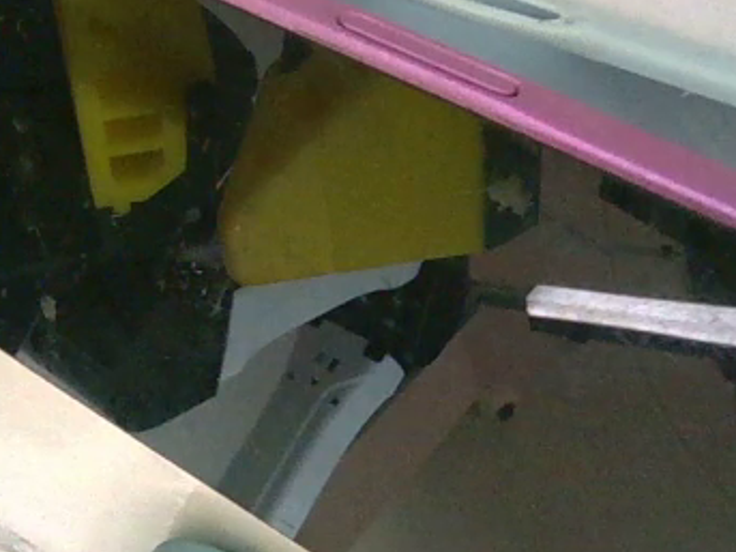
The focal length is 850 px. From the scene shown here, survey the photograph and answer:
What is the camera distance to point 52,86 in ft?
0.31

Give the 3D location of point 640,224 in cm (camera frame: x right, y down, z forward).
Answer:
(2.3, -0.4, 7.2)

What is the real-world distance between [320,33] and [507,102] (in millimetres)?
19

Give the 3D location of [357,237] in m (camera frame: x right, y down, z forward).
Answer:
(-0.001, -0.004, 0.087)

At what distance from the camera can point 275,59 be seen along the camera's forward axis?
0.268 ft

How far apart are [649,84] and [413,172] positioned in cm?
2.7

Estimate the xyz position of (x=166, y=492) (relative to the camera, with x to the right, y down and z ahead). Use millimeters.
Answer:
(-37, 39, 155)

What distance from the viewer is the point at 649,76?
8.7 centimetres

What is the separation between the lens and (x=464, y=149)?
7.7cm

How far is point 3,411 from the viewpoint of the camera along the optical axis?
0.522 feet

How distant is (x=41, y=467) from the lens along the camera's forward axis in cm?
16.4

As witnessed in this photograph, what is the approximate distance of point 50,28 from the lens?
3.59 inches

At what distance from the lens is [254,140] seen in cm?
8.8

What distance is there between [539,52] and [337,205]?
0.03m

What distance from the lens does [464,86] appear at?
0.07 metres
